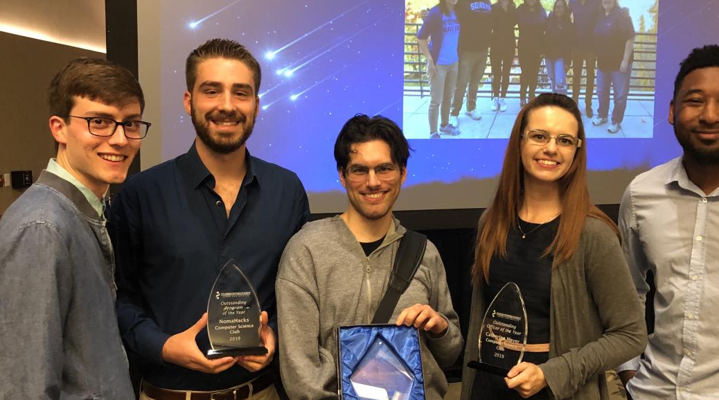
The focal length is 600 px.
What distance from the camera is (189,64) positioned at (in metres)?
1.90

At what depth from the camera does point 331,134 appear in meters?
4.22

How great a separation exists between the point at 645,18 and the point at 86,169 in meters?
4.61

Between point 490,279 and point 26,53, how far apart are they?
6.26m

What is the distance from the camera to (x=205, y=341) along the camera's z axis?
6.02 ft

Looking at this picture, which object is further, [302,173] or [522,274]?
[302,173]

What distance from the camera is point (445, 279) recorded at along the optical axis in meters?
1.85

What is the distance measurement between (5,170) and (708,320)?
6463mm

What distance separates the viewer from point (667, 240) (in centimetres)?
183

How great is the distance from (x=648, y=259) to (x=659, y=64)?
350 centimetres

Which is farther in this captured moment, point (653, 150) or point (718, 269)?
point (653, 150)

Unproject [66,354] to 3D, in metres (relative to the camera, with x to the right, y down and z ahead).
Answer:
(-0.64, 0.34, 1.34)

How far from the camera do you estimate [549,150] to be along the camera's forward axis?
65.8 inches

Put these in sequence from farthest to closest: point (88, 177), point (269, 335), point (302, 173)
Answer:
point (302, 173)
point (269, 335)
point (88, 177)

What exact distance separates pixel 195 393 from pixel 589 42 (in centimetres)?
405

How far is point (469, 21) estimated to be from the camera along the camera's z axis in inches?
174

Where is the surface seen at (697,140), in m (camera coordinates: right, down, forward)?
(1.00, -0.18, 1.75)

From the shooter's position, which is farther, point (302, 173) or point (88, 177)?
point (302, 173)

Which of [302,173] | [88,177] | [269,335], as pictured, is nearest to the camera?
[88,177]

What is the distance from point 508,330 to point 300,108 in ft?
9.31

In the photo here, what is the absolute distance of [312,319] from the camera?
5.42ft

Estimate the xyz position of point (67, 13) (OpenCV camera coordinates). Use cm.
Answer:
(-331, -211, 708)

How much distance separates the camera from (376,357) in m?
1.61
